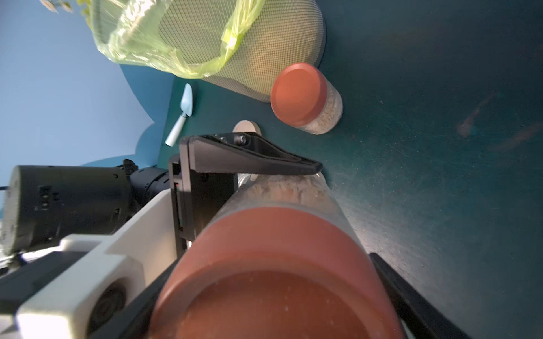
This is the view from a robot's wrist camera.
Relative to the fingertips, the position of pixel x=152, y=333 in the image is lower.
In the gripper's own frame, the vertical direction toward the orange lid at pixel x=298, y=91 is up.
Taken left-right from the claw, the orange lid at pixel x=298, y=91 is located 3.5 cm right.
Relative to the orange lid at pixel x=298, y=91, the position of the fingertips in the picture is lower.
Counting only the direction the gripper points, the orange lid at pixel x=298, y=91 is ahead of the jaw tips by 21.2 cm.
